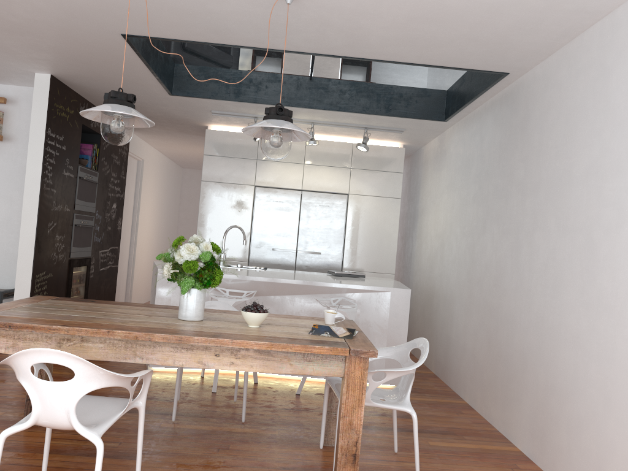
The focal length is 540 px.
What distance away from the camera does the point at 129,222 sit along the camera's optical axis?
26.1 ft

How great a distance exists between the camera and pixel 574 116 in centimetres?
310

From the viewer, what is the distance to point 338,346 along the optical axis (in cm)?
243

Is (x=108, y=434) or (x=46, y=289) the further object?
(x=46, y=289)

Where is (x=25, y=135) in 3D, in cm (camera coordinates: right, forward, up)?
(-287, 541, 99)

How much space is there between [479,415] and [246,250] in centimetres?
334

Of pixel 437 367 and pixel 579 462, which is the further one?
pixel 437 367

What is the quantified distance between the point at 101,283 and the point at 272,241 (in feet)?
7.22

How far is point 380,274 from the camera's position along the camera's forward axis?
6529 mm

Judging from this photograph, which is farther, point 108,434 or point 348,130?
point 348,130

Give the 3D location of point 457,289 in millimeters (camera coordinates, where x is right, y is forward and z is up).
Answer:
(1301, 4941, -493)

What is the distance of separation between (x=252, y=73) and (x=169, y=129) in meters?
2.18

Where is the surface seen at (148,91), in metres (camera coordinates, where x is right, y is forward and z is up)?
(-1.58, 5.20, 1.38)

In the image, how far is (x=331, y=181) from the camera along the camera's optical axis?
21.4 feet

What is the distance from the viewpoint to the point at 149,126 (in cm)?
297

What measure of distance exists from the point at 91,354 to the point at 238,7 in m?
2.06

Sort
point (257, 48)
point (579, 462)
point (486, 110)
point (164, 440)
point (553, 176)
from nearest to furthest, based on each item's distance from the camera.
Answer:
point (579, 462) < point (164, 440) < point (553, 176) < point (257, 48) < point (486, 110)

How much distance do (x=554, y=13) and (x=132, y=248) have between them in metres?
6.72

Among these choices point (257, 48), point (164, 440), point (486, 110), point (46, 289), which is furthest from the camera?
point (46, 289)

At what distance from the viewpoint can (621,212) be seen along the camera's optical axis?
2.58 metres

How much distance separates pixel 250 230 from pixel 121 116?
3.73 metres

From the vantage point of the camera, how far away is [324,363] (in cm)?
244

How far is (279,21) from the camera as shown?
10.8ft
